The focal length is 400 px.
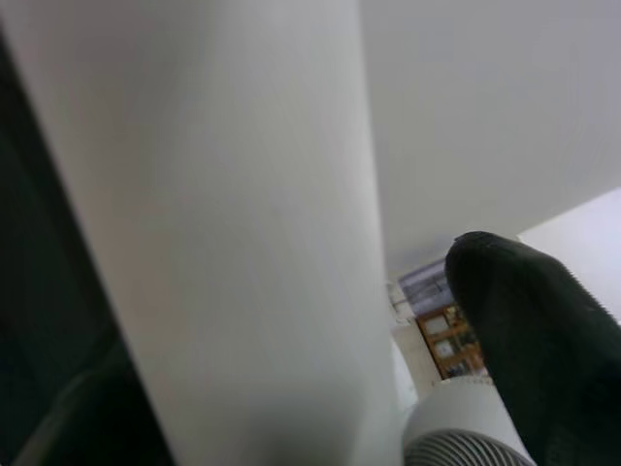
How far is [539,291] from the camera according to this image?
6.8cm

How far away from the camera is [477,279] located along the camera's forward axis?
87 mm

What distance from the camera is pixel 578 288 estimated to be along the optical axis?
6.7cm

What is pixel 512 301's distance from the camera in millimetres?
75

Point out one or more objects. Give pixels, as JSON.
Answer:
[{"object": "leg", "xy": [243, 243]}]
